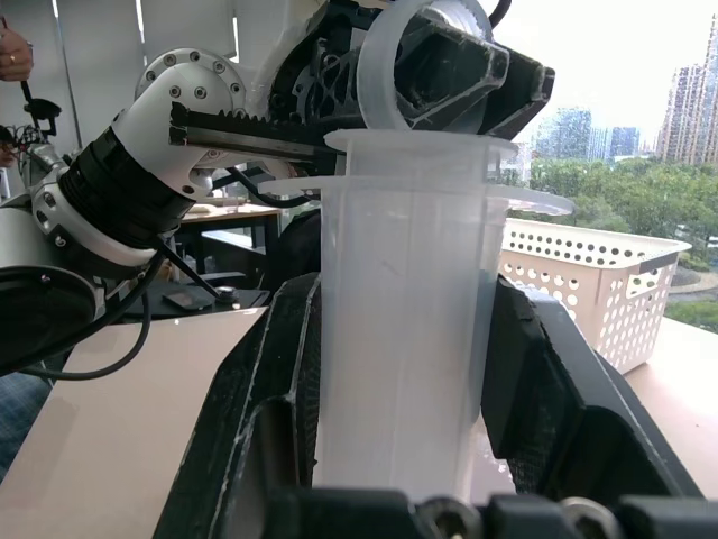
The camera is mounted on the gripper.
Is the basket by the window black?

No, it's a pale colour.

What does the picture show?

Black gripper jaws hold a translucent plastic tube while another robot arm's gripper holds a similar translucent piece above it, with a pale perforated basket and a window behind.

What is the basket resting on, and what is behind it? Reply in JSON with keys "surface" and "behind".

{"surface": "pale tabletop", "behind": "window with trees and tall buildings outside"}

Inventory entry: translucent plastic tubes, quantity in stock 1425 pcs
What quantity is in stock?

1425 pcs

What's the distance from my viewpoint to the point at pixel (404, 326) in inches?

About 3.2 in

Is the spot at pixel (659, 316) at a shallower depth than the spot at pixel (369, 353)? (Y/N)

N

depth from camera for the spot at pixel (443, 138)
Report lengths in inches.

About 2.9 in

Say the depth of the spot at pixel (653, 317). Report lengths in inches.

About 18.4 in

